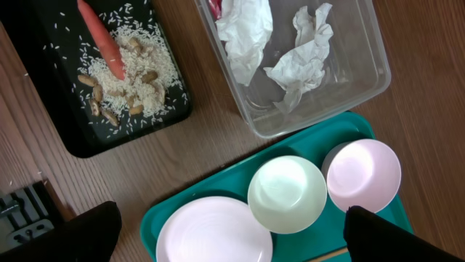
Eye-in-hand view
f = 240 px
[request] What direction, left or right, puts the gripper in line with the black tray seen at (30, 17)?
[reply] Left
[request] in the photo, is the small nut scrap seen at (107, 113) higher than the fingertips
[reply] Yes
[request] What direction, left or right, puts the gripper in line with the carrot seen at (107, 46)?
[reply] Left
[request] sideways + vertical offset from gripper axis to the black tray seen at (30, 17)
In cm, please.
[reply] Left by 29 centimetres; up by 7 centimetres
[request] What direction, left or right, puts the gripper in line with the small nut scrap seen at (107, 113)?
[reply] Left
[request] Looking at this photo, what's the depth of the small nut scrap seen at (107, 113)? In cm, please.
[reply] 35 centimetres
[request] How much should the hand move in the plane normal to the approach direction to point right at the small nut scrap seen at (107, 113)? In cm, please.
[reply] Left by 19 centimetres; down by 6 centimetres
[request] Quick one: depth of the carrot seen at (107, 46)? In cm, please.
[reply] 32 centimetres
